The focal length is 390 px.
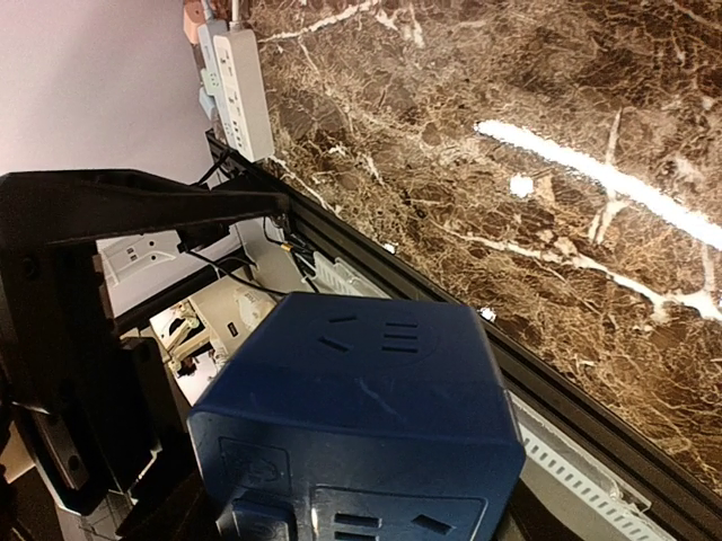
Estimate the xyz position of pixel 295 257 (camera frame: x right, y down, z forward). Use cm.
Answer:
(-8.2, -2.0, 56.9)

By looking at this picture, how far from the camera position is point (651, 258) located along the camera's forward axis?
0.150 meters

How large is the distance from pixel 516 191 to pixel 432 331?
149mm

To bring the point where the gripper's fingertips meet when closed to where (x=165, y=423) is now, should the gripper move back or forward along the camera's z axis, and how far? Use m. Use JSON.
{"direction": "forward", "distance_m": 0.048}

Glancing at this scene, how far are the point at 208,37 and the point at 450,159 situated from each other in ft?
1.128

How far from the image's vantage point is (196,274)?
0.799 m

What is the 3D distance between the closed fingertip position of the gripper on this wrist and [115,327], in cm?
10.2

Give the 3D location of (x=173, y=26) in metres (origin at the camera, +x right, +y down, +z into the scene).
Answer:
(-0.301, -0.416, 0.520)

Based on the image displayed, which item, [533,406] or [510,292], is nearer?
[510,292]

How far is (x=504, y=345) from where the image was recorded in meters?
0.280

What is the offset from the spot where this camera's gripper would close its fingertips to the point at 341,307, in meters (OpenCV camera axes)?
(-0.003, -0.042, 0.011)

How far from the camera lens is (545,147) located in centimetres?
17.5

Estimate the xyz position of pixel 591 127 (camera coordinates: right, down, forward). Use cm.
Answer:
(11.2, -6.7, 14.7)

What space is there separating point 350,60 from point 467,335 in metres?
0.244

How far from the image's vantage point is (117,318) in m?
0.729

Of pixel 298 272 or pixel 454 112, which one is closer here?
pixel 454 112

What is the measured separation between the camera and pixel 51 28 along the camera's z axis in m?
0.392

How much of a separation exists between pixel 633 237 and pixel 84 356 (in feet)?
0.782

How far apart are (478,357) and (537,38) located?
155 mm

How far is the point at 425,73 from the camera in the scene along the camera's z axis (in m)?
0.213

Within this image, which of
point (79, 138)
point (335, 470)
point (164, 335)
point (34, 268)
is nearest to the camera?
point (335, 470)

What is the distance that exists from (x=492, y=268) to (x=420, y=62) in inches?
5.64

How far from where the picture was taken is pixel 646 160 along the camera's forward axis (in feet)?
0.431

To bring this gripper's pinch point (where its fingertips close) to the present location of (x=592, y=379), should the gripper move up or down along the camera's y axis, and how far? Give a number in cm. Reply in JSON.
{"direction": "down", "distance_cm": 2.0}

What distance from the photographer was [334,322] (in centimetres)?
9.6

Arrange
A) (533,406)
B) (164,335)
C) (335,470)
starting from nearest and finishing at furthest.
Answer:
(335,470), (533,406), (164,335)

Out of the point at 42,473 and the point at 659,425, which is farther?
the point at 659,425
